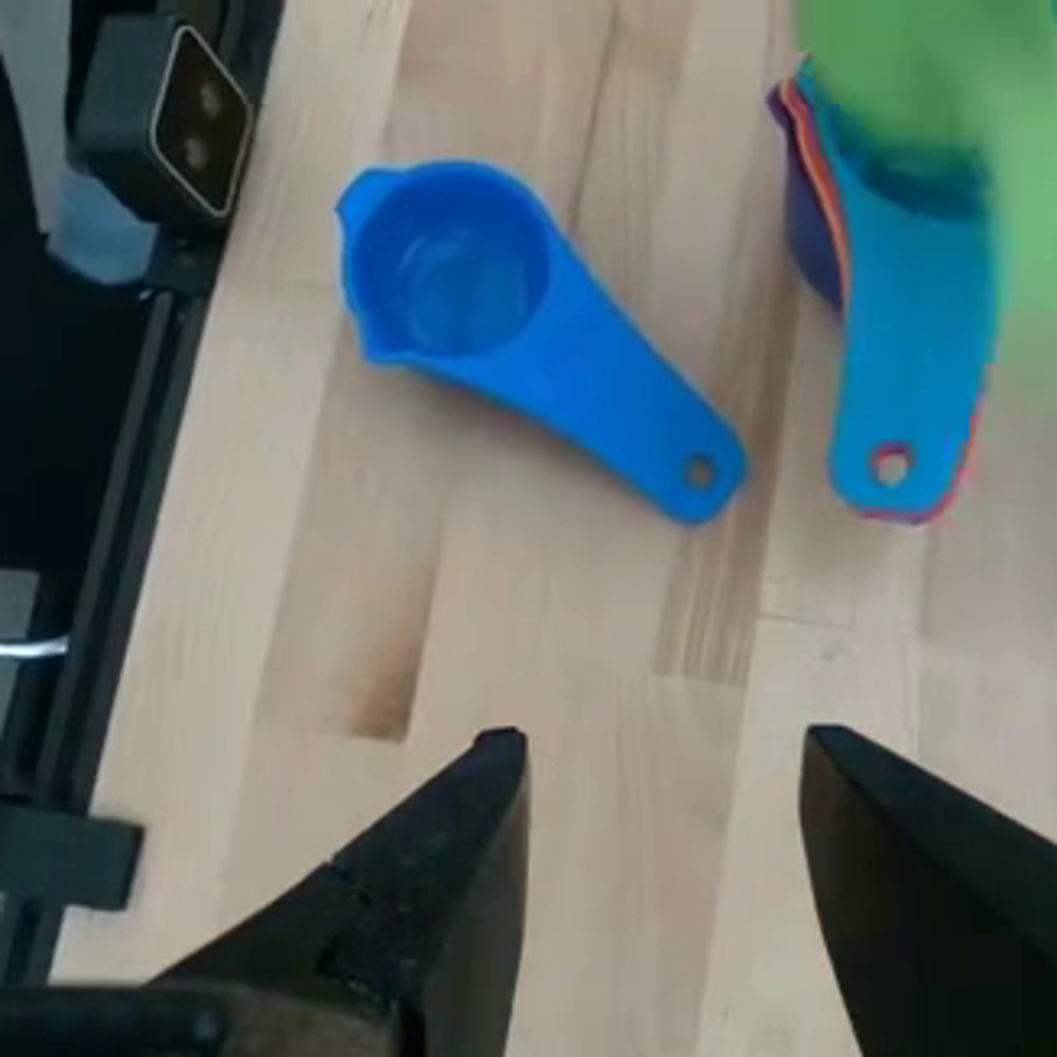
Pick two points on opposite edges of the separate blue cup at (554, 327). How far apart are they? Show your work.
Real size ≈ 11.9 cm
Endpoints: (338, 216), (707, 406)
Size in pixels = √((707 − 338)² + (406 − 216)²) = 415 px
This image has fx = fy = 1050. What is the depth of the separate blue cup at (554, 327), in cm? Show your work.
Distance = focal length × real size ÷ size in pixels = 1050 × 11.9 ÷ 415 = 30.1 cm
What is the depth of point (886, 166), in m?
0.250
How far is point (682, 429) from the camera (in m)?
0.299
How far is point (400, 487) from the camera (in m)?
0.320
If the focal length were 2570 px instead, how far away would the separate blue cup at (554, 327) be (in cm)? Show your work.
Distance = focal length × real size ÷ size in pixels = 2570 × 11.9 ÷ 415 = 73.7 cm
